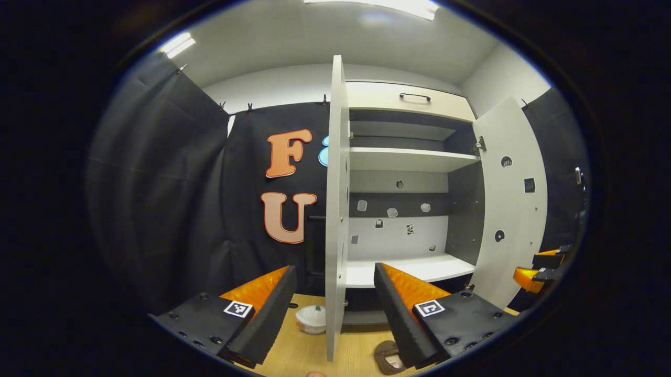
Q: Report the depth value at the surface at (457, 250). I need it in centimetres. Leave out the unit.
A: 53.7
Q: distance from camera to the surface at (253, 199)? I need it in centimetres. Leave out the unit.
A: 87.1
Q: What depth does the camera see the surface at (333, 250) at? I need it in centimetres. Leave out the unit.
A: 17.7
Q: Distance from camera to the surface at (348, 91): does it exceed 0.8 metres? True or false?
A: false
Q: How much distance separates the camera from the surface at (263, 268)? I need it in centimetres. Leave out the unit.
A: 85.3
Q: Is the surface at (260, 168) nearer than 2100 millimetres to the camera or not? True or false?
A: true
